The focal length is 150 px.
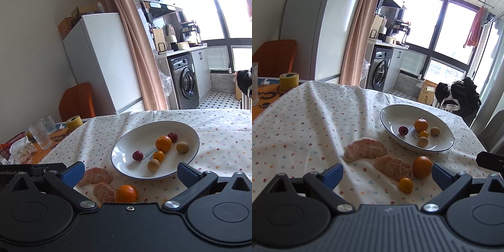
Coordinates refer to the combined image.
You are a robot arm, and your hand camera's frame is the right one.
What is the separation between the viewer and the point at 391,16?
7.584 ft

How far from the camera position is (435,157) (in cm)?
33.6

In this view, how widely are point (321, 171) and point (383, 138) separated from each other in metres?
0.172

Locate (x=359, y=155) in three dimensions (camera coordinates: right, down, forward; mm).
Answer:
(-36, 57, 285)

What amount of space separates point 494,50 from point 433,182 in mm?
2221

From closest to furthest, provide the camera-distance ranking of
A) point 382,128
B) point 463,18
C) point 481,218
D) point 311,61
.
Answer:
point 481,218 → point 382,128 → point 311,61 → point 463,18

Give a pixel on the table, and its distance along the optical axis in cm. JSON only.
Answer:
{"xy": [296, 124], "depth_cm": 32.2}

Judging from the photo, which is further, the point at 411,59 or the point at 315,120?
the point at 411,59

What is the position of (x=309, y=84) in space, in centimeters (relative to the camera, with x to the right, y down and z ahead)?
(-27.1, -16.3, 51.5)

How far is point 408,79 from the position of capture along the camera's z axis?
2814 millimetres

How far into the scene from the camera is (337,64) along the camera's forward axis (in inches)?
45.21

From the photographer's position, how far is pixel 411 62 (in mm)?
2757

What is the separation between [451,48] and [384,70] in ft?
4.750

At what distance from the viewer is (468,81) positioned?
1.141 meters

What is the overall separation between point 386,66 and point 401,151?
1.966m

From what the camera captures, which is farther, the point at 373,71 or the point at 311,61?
the point at 373,71

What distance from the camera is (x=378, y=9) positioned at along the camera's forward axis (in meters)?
1.374

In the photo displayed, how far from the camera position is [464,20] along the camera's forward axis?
1.819m
